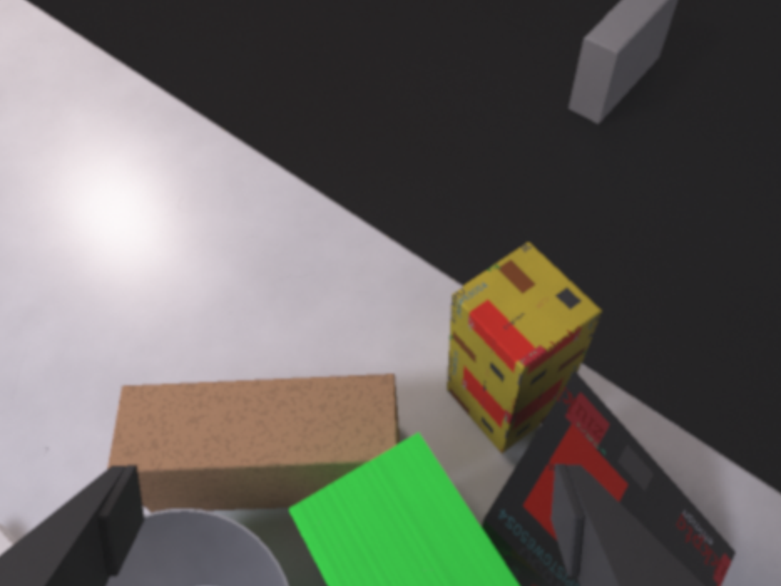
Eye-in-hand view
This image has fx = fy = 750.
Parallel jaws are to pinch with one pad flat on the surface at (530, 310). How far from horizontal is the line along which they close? 90 deg
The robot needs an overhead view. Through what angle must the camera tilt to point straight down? 31 deg
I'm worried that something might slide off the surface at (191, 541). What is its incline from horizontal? 68 deg
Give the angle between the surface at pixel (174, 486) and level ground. 90 deg
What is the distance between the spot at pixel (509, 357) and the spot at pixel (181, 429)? 16.8 cm
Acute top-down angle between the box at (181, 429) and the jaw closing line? 2 deg
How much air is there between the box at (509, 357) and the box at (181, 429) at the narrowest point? 3.7 cm
